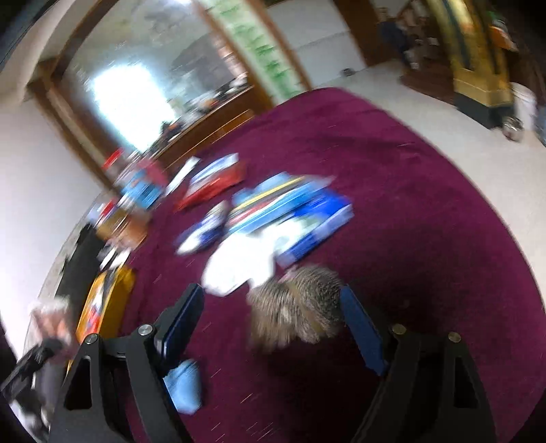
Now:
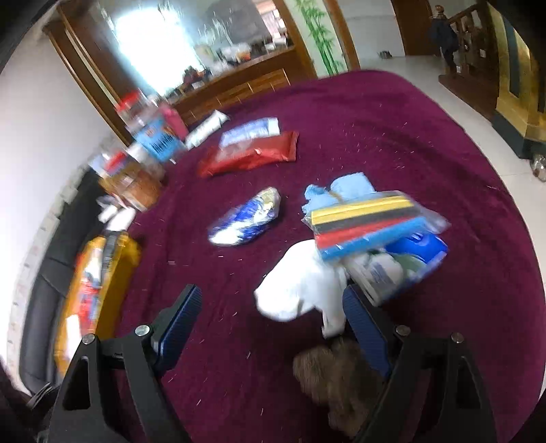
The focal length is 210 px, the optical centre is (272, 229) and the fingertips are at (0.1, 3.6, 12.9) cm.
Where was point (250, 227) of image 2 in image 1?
[204, 233]
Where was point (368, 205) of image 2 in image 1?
[273, 190]
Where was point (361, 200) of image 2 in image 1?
[271, 188]
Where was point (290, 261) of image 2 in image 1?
[226, 244]
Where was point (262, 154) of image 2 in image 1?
[220, 182]
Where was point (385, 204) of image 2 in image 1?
[284, 185]
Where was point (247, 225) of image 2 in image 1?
[201, 231]
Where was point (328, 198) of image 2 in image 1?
[252, 195]
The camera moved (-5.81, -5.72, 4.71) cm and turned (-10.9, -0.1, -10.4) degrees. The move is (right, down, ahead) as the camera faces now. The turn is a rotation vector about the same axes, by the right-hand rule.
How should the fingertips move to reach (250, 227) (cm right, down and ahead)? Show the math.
Same point in image 1: (204, 233)
Lens distortion: small
With the camera's turn undone = (204, 233) rotated by (10.9, 0.1, 10.4) degrees = (207, 180)
Shift in y = 180 - 227 = -47 px
Pixels from centre = 180 - 229 = -49 px
Depth = (focal length · move down - pixels from centre · move ahead) / shift = (210 · (-5.72) - (-49) · 4.71) / (-47) = (-1201.2 - (-230.79)) / (-47) = -970.41 / (-47) = 20.6 cm
Right of the camera = (x - centre x) · depth / focal length = (250 - 272) · 20.6 / 210 = -2.2 cm
Down from the camera = (y - centre y) · depth / focal length = (227 - 229) · 20.6 / 210 = -0.2 cm
Offset = (right, down, depth) - fingertips = (-2.2, -0.2, 20.6) - (0.1, 3.6, 12.9) = (-2.3, -3.8, 7.7) cm
Is that point where the fingertips would close? no
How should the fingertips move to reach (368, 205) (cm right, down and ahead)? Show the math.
Same point in image 1: (273, 190)
Lens distortion: too large to triangulate
Estimated depth ≈ 14.6 cm
Right of the camera ≈ 7.3 cm
Down from the camera ≈ -1.8 cm
Offset = (right, down, depth) - fingertips = (7.3, -1.8, 14.6) - (0.1, 3.6, 12.9) = (7.2, -5.4, 1.7) cm
Is that point where the fingertips would close? no
